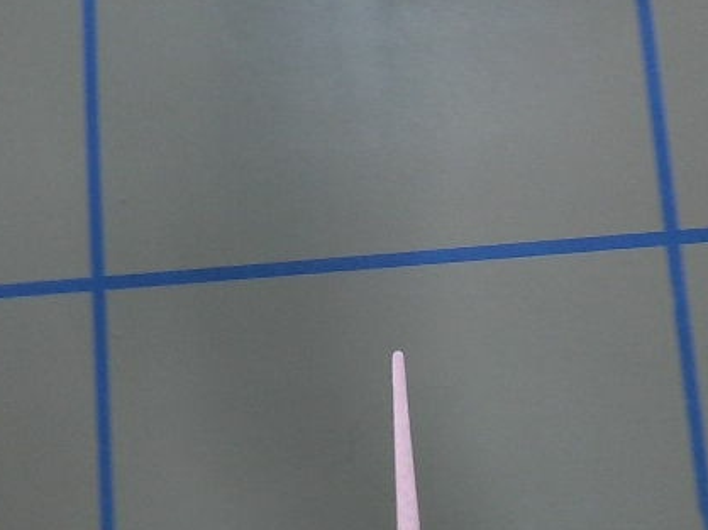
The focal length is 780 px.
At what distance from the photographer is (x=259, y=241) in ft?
1.808

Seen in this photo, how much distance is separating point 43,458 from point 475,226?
341mm

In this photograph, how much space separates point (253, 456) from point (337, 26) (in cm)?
30.9

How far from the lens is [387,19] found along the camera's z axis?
22.11 inches

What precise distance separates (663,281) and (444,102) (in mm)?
193

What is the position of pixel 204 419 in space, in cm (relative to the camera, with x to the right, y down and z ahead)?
(-10.4, 10.7, 54.0)

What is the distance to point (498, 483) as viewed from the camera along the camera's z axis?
519 mm

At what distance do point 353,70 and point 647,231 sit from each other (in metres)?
0.233

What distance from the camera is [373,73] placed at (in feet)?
1.830

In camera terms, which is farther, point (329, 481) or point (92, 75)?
point (92, 75)

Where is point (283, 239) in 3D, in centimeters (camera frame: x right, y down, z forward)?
(-4.9, -1.8, 55.0)

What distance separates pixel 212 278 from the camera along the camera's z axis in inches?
21.69

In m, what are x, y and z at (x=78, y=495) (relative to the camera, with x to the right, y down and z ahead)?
(-0.190, 0.160, 0.541)

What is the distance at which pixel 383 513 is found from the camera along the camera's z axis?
523 millimetres

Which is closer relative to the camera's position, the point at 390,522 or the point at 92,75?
the point at 390,522

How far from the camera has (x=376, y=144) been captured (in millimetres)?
552

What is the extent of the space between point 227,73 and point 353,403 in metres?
0.252

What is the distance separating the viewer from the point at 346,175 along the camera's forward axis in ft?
1.809

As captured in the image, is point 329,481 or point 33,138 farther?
point 33,138

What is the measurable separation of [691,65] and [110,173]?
1.360 feet

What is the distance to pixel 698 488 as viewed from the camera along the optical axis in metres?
0.508
